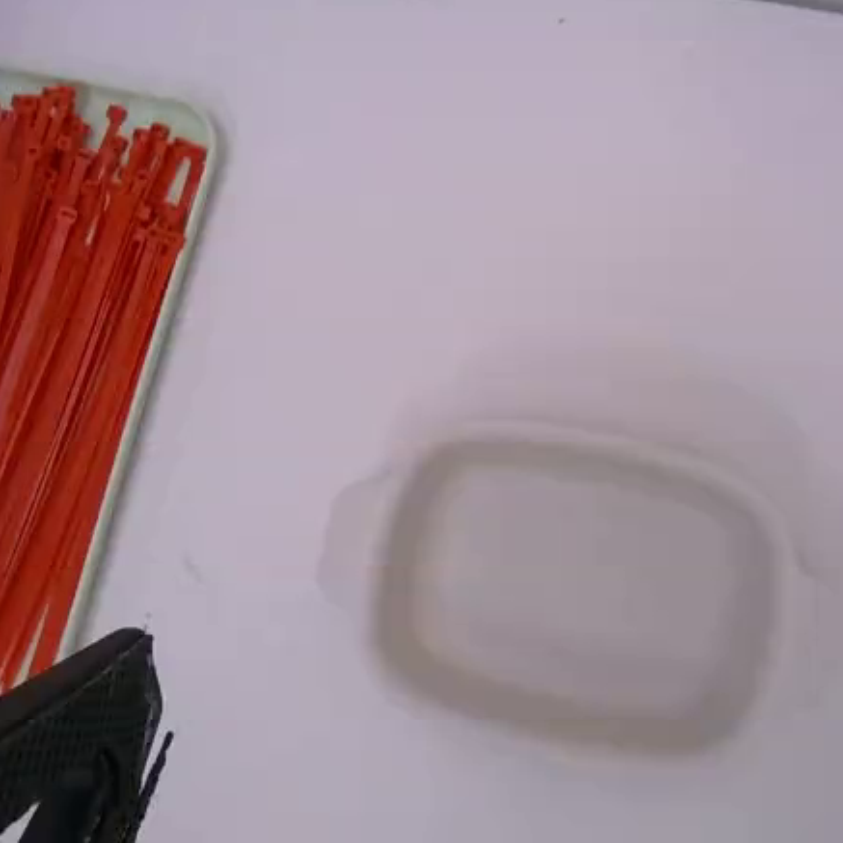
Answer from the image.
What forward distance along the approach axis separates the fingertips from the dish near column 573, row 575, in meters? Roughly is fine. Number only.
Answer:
0.23
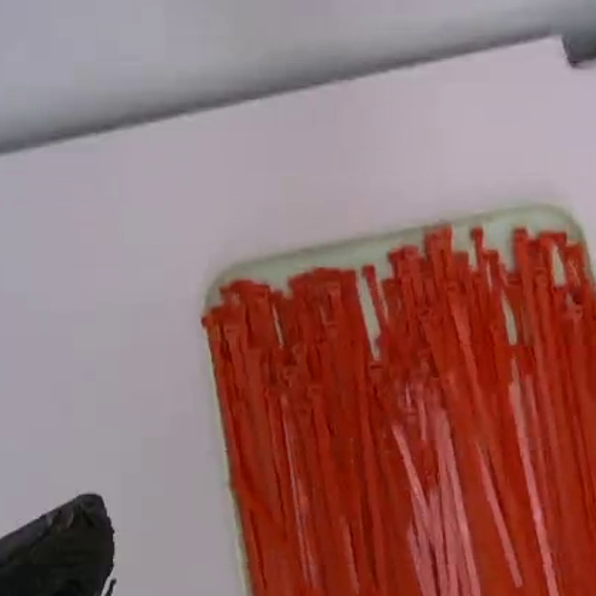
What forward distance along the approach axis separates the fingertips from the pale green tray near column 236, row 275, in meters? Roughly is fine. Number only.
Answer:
0.29
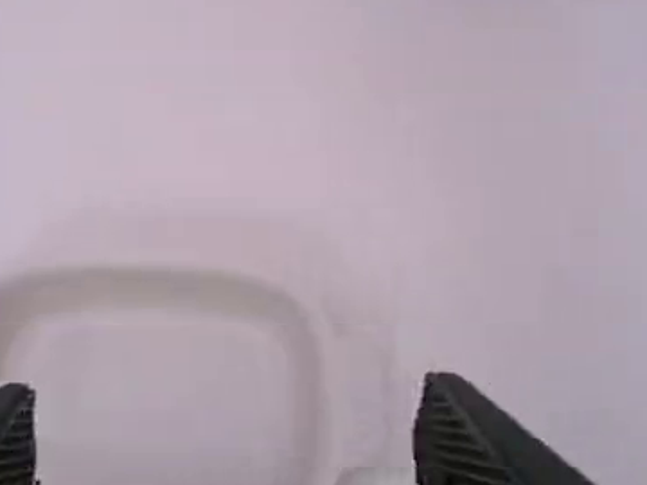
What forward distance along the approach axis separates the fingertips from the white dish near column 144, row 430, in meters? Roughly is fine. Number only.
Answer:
0.19
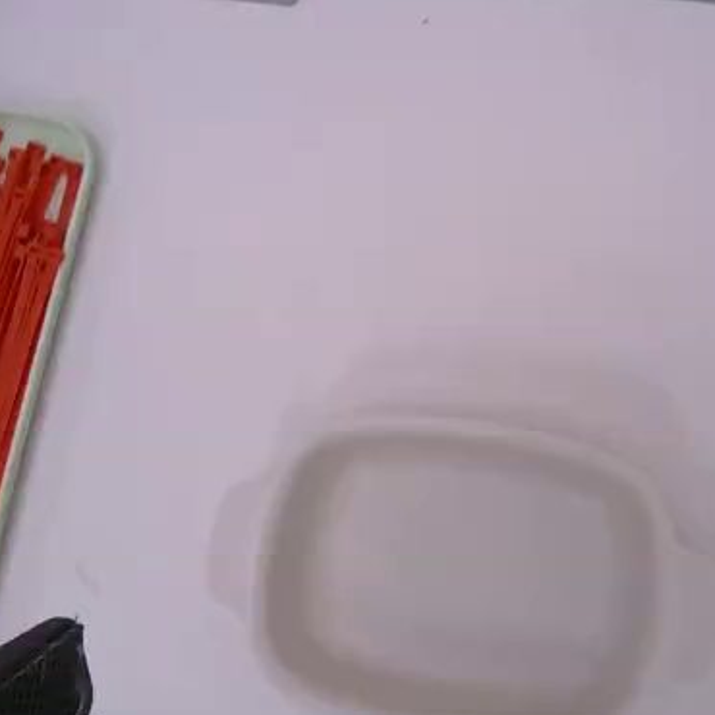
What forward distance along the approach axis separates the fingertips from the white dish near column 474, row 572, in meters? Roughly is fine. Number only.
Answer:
0.23
